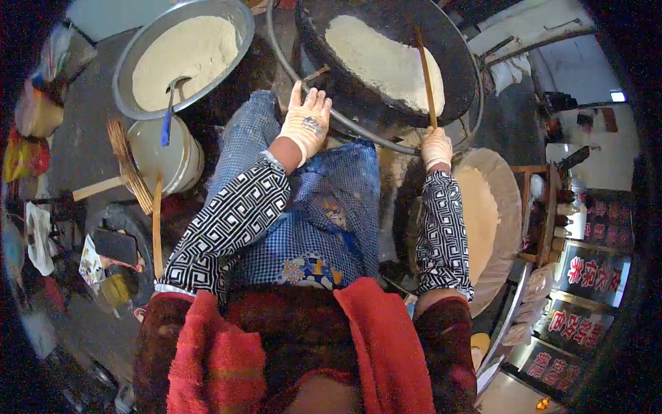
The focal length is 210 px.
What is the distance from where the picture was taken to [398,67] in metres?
0.445

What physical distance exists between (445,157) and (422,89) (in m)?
0.212

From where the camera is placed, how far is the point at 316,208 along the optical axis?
471mm

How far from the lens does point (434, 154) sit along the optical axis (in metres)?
0.400

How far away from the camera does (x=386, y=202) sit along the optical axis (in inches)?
40.87

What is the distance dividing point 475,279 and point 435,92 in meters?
0.953

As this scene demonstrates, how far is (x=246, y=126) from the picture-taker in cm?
40.7

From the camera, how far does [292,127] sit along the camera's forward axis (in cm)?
36.9

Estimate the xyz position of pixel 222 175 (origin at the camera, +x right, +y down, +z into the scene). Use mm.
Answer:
(-201, -58, 383)

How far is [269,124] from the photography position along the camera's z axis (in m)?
0.437

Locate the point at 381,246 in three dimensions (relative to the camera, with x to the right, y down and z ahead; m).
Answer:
(0.286, 0.209, 1.021)

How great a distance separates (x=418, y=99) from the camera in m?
0.458

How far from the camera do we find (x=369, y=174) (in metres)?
0.537

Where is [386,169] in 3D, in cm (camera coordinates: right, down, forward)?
(31.9, -18.1, 105.1)

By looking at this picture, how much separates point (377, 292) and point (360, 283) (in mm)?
25
